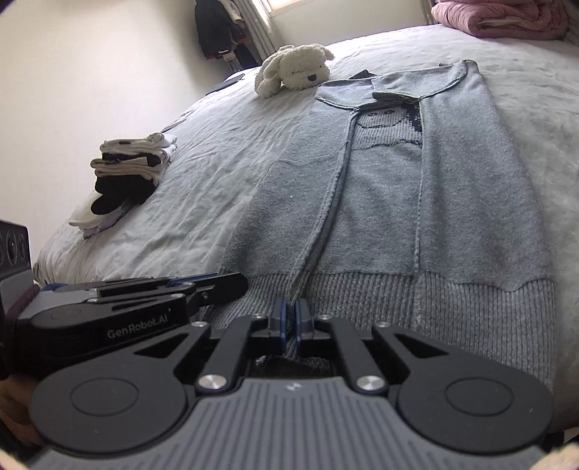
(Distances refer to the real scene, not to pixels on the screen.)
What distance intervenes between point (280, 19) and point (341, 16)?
619 millimetres

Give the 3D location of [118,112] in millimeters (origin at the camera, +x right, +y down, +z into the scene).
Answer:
(-1244, -915, 1485)

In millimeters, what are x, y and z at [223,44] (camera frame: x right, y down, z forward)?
(-657, -1888, 2040)

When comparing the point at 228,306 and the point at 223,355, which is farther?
the point at 228,306

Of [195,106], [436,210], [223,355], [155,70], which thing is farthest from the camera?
[155,70]

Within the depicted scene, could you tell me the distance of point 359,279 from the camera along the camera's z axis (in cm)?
15.7

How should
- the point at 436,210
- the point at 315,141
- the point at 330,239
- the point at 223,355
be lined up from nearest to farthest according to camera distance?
the point at 223,355 < the point at 436,210 < the point at 330,239 < the point at 315,141

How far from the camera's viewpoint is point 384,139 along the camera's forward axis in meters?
0.264

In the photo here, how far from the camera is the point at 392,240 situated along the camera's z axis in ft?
0.548

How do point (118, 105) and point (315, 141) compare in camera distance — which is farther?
point (118, 105)

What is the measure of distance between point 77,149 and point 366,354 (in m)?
1.925

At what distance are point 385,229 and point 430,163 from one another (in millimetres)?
80

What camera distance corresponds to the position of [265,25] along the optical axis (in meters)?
1.996

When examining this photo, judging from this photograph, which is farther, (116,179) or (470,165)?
(116,179)

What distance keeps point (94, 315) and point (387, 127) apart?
323 mm

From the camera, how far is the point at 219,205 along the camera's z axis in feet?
1.028

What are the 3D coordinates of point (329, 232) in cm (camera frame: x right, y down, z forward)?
(2.8, -0.5, 19.8)

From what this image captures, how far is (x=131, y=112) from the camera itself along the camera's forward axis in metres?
1.581

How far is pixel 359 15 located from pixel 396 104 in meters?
2.449

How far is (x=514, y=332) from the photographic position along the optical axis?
0.089 meters

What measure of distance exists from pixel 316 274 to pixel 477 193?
0.131 meters

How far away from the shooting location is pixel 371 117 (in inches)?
12.43

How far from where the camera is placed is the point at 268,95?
0.646m
